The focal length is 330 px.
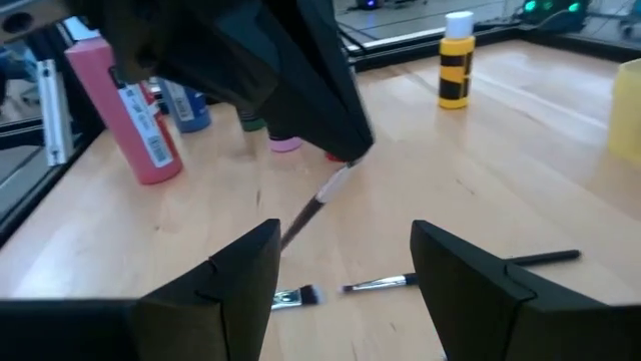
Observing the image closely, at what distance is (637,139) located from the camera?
0.244m

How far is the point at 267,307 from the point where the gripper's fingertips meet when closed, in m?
0.036

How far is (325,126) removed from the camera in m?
0.101

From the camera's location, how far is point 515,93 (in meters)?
0.388

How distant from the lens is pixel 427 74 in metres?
0.488

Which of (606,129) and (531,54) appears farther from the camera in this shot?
(531,54)

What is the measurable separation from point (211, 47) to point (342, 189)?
19.5cm

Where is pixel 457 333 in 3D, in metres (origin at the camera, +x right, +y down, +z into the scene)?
(0.034, 0.038, 0.078)

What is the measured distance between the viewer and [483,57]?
0.514 meters

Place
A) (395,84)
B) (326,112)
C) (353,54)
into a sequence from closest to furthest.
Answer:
(326,112)
(395,84)
(353,54)

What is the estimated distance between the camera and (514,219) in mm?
223

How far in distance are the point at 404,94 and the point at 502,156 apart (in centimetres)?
18.5

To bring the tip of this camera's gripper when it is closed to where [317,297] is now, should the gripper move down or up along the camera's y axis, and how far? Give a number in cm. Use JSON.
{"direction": "down", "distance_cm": 5.3}

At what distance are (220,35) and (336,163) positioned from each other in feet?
0.787

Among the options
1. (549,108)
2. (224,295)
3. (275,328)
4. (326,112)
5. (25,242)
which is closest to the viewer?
(224,295)

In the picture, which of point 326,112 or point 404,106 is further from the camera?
point 404,106

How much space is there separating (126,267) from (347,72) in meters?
0.228

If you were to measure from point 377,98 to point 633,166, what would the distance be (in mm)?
270

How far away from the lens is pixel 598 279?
17.6 cm

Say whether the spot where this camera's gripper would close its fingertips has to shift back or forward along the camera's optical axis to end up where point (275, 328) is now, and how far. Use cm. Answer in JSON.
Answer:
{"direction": "forward", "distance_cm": 7.2}

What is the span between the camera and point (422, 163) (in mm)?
295

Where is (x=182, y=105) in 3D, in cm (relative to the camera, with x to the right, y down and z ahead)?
(-17.6, -9.3, 41.8)

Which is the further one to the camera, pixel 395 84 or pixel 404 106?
pixel 395 84

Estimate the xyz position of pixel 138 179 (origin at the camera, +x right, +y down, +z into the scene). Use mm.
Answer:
(-188, 2, 338)

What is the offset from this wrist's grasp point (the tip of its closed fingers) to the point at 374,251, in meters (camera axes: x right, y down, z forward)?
(0.026, 0.030, 0.108)

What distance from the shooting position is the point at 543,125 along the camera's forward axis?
1.042 feet

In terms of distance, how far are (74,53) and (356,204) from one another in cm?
26.2
